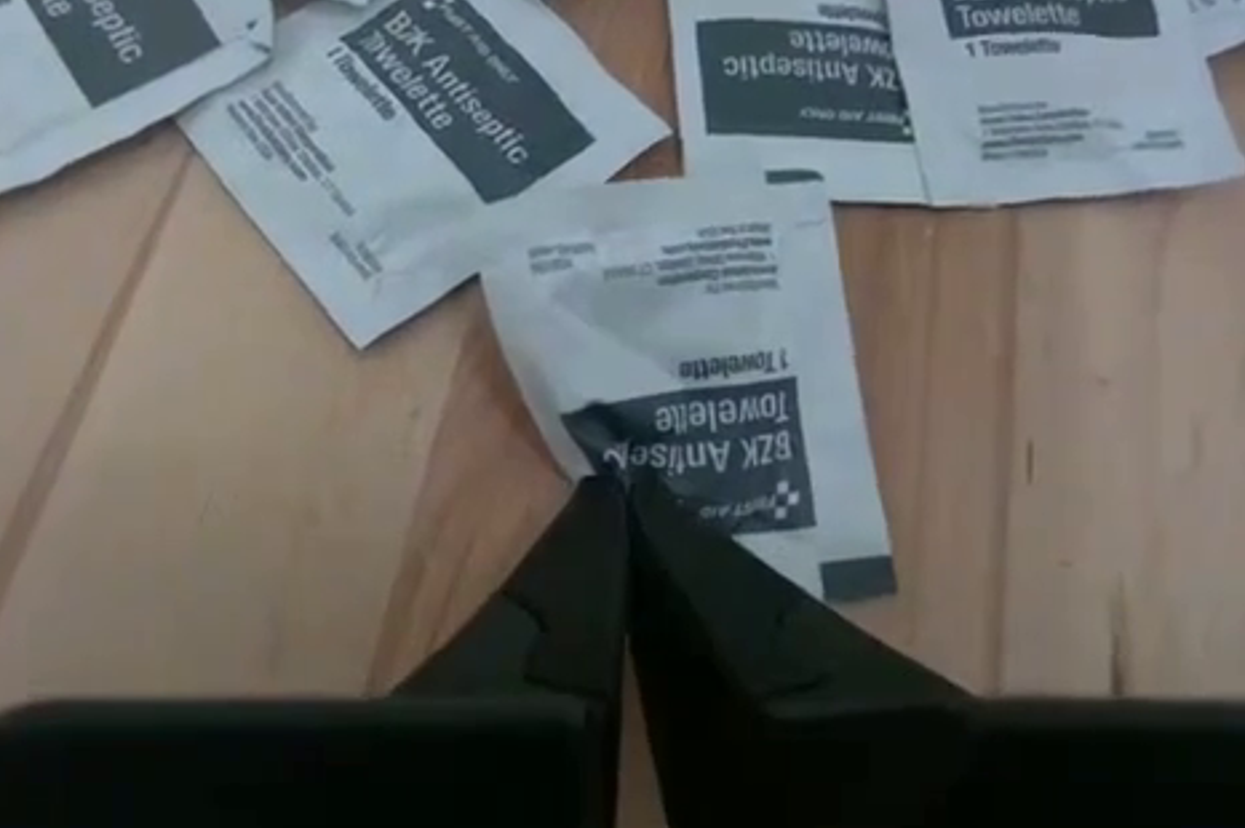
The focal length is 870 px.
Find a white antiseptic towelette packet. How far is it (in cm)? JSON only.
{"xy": [792, 102], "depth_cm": 13.6}
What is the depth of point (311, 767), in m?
0.035
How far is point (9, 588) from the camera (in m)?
0.106
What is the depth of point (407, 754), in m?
0.035
